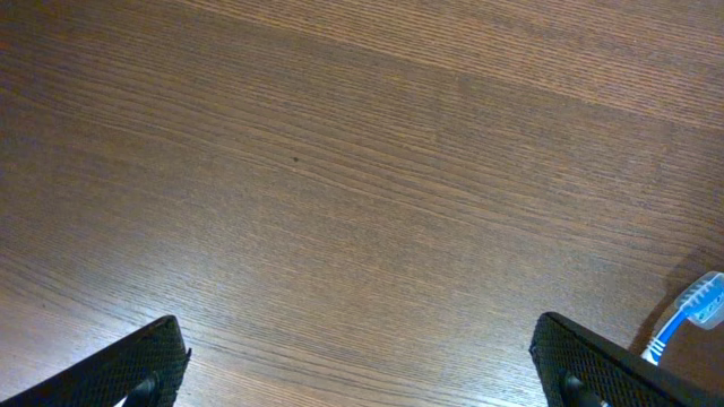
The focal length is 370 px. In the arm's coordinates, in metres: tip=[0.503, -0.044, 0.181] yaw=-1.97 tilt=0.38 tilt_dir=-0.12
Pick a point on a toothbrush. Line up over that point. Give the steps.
Toothbrush: at (699, 301)
Going straight down, the gripper lands at: (388, 226)
Gap right in the picture ≈ 0.216 m
Gap up in the picture ≈ -0.044 m
Picture right, in the arm's axes = (cos(yaw), sin(yaw)) = (cos(-1.97), sin(-1.97)) = (-0.389, -0.921)
Picture up, in the arm's axes = (-sin(yaw), cos(yaw)) = (0.921, -0.389)
Move = gap right · picture right + gap up · picture up = 0.216 · (-0.389, -0.921) + (-0.044) · (0.921, -0.389) = (-0.125, -0.182) m
New position = tip + move = (0.503, -0.044) + (-0.125, -0.182) = (0.378, -0.226) m
Length of the move = √((-0.125)² + (-0.182)²) = 0.221 m
Lined up already (within 0.02 m)? 0.221 ≥ 0.02, so no
